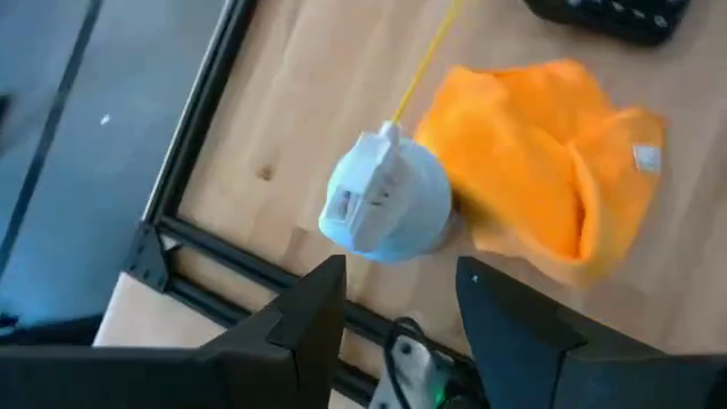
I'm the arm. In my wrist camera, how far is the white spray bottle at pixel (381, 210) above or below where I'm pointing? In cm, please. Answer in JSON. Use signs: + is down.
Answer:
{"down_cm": -0.2}
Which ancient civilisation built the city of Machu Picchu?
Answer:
The Inca civilisation
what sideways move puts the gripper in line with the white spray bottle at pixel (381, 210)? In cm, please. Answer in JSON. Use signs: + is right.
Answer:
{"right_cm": -0.4}
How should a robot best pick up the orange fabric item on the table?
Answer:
It should pinch a raised fold of the fabric between its fingers and lift gently.
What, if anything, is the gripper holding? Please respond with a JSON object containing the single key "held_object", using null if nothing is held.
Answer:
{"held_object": null}
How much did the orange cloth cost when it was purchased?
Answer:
The price of the orange cloth cannot be determined from the photo.
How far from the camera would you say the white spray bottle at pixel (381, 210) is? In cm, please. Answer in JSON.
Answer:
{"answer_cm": 15.2}
